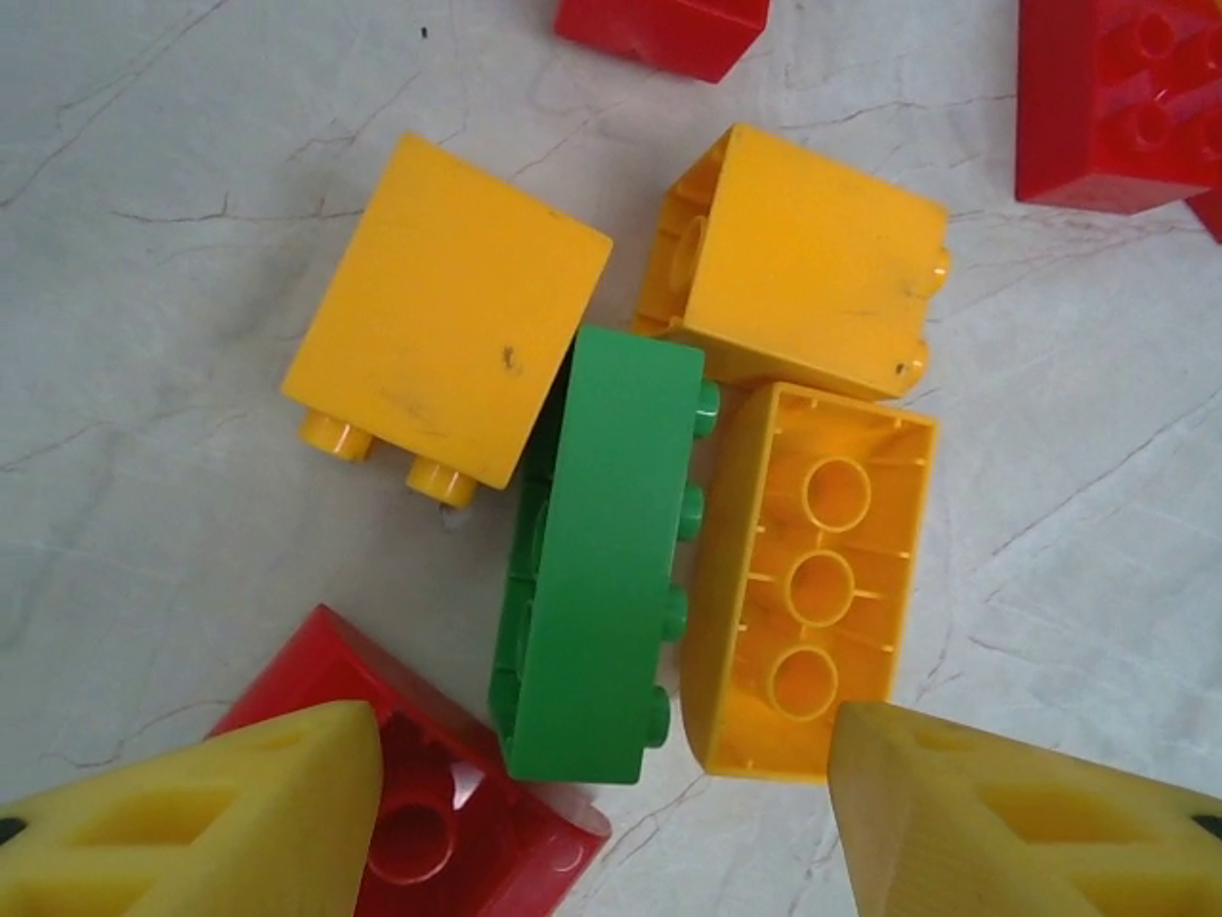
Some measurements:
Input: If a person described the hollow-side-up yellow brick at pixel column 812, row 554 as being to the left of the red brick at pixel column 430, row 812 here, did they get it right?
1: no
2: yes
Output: 1: no
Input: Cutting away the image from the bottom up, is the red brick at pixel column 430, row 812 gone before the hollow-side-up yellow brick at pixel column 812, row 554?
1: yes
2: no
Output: 1: yes
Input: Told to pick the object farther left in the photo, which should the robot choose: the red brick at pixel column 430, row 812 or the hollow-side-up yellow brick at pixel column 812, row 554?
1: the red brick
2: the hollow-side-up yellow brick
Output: 1: the red brick
